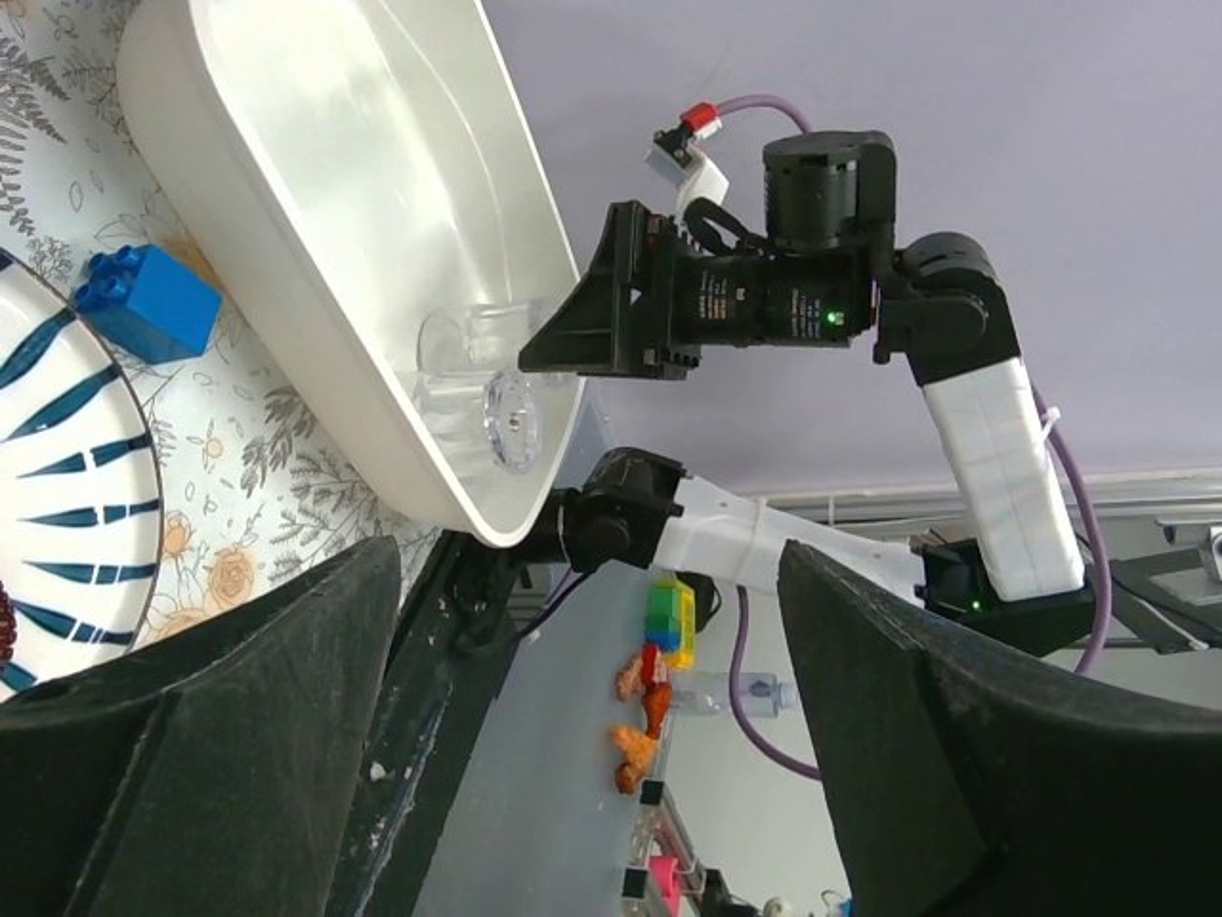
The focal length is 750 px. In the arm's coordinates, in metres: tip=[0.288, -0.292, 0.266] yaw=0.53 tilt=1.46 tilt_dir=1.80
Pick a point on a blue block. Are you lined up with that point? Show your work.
Blue block: at (146, 304)
Going straight down, the gripper lands: left of the picture
Error right in the picture ≈ 0.036 m
Error up in the picture ≈ 0.131 m
Picture right, in the arm's axes = (cos(yaw), sin(yaw)) = (cos(0.53), sin(0.53)) = (0.863, 0.506)
Picture up, in the arm's axes = (-sin(yaw), cos(yaw)) = (-0.506, 0.863)
Move = error right * picture right + error up * picture up = 0.036 * (0.863, 0.506) + 0.131 * (-0.506, 0.863) = (-0.035, 0.131) m
Goal = tip + move = (0.288, -0.292) + (-0.035, 0.131) = (0.253, -0.161) m
Length of the move = sqrt((-0.035)^2 + 0.131^2) = 0.136 m
Lined up (within 0.02 m)? 0.136 >= 0.02, so no
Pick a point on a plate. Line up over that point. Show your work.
Plate: at (83, 505)
Going straight down, the gripper lands: left of the picture
Error right in the picture ≈ 0.050 m
Error up in the picture ≈ 0.053 m
Picture right, in the arm's axes = (cos(yaw), sin(yaw)) = (cos(0.53), sin(0.53)) = (0.863, 0.506)
Picture up, in the arm's axes = (-sin(yaw), cos(yaw)) = (-0.506, 0.863)
Move = error right * picture right + error up * picture up = 0.050 * (0.863, 0.506) + 0.053 * (-0.506, 0.863) = (0.016, 0.071) m
Goal = tip + move = (0.288, -0.292) + (0.016, 0.071) = (0.304, -0.221) m
Length of the move = sqrt(0.016^2 + 0.071^2) = 0.073 m
Lined up before moving (within 0.02 m)? 0.073 >= 0.02, so no
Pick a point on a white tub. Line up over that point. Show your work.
White tub: at (337, 144)
Going straight down, the gripper lands: left of the picture
Error right in the picture ≈ 0.140 m
Error up in the picture ≈ 0.316 m
Picture right, in the arm's axes = (cos(yaw), sin(yaw)) = (cos(0.53), sin(0.53)) = (0.863, 0.506)
Picture up, in the arm's axes = (-sin(yaw), cos(yaw)) = (-0.506, 0.863)
Move = error right * picture right + error up * picture up = 0.140 * (0.863, 0.506) + 0.316 * (-0.506, 0.863) = (-0.039, 0.344) m
Goal = tip + move = (0.288, -0.292) + (-0.039, 0.344) = (0.249, 0.052) m
Length of the move = sqrt((-0.039)^2 + 0.344^2) = 0.346 m
Lined up before moving (within 0.02 m)? 0.346 >= 0.02, so no
